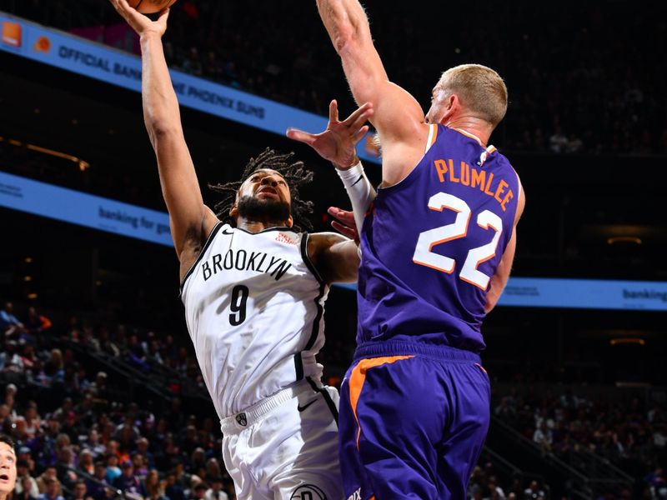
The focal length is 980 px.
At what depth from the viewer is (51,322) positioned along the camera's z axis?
2117 centimetres

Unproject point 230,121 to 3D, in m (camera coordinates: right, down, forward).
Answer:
(-2.52, -3.15, 23.91)

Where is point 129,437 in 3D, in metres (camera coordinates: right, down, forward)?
(-2.90, 2.67, 13.91)

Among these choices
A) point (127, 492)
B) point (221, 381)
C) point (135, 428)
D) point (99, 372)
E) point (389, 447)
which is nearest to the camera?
point (389, 447)

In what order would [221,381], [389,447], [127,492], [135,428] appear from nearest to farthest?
[389,447] → [221,381] → [127,492] → [135,428]

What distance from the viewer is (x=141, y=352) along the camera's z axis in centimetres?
1936

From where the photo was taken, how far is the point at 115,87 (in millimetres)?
22203

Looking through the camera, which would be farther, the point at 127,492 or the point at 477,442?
the point at 127,492

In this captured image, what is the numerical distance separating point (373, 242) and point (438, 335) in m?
0.39

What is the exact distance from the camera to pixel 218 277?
12.5 feet

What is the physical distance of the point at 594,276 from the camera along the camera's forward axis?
2848cm

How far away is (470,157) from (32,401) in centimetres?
1182

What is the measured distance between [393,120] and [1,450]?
3426 millimetres

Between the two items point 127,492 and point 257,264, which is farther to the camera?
point 127,492

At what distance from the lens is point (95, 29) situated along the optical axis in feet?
73.5

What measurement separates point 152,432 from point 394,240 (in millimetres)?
12681

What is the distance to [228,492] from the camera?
1359 centimetres

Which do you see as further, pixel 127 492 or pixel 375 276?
pixel 127 492

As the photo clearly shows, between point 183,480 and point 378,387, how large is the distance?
34.8 ft

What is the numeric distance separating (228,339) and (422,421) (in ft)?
3.15

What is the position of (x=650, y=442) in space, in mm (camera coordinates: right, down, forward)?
(7112, 4327, 21938)

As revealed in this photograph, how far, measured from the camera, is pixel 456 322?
3.21 m

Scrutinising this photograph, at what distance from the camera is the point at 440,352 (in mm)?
3180
